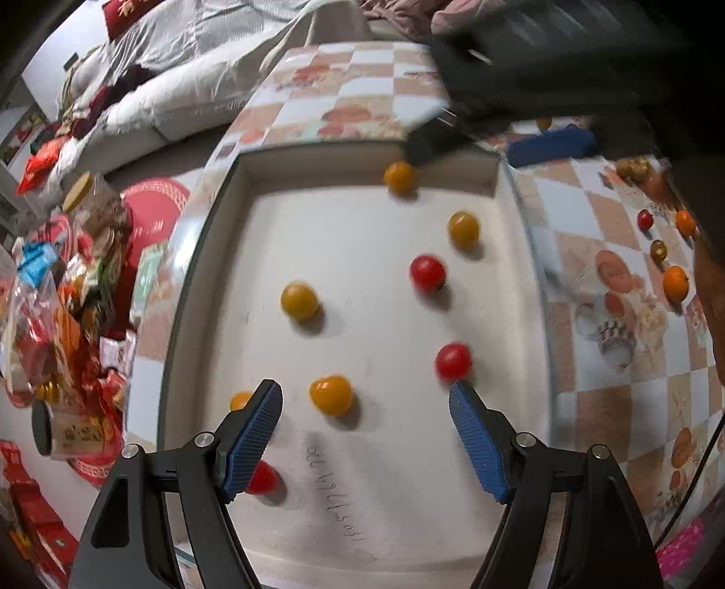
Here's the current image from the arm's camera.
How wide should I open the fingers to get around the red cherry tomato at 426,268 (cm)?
2.0cm
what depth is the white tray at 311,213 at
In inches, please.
7.6in
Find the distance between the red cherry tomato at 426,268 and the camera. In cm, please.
15.1cm
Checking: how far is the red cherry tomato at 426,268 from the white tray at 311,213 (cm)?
9.7cm
